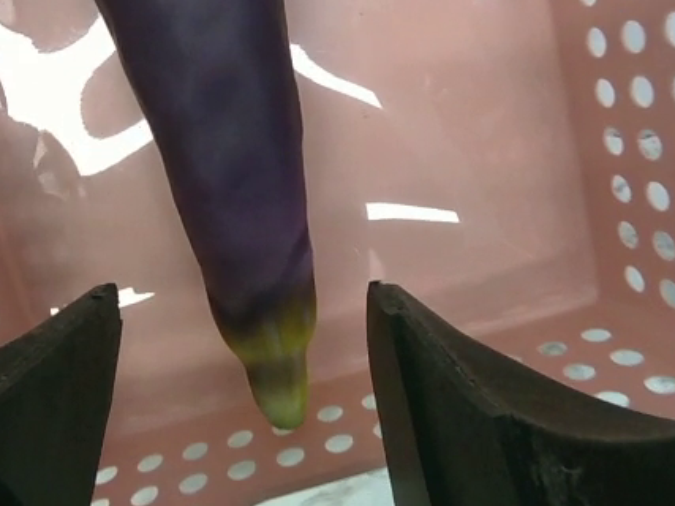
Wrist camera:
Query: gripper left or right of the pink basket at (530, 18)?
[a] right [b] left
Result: b
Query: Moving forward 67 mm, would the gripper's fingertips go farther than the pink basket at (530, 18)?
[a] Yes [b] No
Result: b
